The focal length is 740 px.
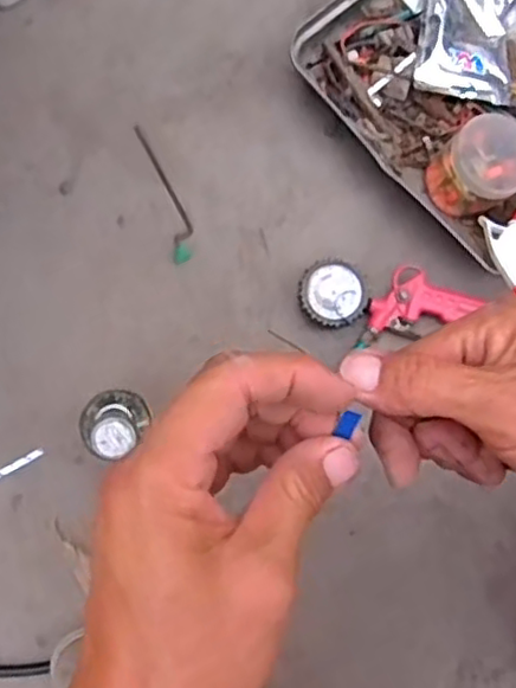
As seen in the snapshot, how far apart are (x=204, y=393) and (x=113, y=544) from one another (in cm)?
5.4

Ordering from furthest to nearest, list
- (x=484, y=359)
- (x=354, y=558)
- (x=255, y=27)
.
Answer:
(x=255, y=27) → (x=354, y=558) → (x=484, y=359)

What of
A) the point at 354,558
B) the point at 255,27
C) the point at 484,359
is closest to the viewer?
the point at 484,359

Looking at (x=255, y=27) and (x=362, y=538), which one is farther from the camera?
(x=255, y=27)

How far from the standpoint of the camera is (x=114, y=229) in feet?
2.603

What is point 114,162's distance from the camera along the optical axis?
2.672ft

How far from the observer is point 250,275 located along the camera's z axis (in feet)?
2.597

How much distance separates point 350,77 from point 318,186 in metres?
0.122

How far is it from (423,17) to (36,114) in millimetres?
447

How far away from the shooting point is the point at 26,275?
2.574 ft

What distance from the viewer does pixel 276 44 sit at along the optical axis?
0.831 m

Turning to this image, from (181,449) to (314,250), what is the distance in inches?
23.02

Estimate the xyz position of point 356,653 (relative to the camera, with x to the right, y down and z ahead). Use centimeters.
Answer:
(9.5, 29.5, 72.6)

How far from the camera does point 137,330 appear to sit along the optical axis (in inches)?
30.52

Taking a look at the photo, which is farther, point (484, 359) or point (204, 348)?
point (204, 348)

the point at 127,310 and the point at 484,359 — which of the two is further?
the point at 127,310

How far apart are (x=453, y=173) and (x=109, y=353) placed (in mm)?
399

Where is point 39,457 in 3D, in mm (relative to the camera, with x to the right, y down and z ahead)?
(-220, 113, 760)

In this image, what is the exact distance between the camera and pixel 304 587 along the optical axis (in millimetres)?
739

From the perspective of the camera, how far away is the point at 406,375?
10.88 inches

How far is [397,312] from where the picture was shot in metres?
0.761

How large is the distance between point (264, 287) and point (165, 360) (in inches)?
5.12

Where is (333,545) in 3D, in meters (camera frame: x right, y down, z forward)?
(0.075, 0.198, 0.747)
